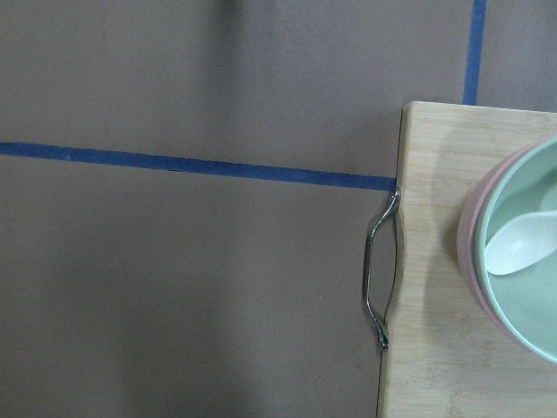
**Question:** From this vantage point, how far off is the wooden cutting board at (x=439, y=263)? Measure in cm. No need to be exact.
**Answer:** 30

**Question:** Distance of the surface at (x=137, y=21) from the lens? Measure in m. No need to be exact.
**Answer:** 0.29

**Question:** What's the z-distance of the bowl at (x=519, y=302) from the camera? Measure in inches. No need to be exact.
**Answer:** 10

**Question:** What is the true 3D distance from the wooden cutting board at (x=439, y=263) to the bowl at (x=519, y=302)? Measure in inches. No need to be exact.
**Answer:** 2

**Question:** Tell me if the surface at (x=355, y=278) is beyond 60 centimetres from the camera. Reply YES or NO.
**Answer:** NO

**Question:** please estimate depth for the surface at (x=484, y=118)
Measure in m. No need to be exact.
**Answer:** 0.29

